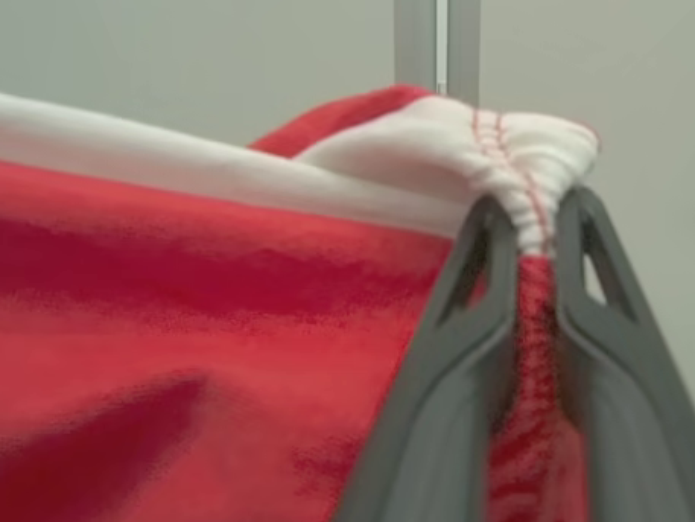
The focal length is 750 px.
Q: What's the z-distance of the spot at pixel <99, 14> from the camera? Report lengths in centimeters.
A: About 76.3 centimeters.
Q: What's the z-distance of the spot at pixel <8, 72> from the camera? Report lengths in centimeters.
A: About 81.7 centimeters.
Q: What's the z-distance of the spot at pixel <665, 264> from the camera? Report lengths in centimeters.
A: About 64.6 centimeters.
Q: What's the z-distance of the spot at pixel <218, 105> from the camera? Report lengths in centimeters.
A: About 74.8 centimeters.
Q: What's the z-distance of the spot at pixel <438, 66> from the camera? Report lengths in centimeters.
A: About 66.7 centimeters.
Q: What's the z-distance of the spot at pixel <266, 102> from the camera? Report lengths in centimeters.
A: About 72.9 centimeters.
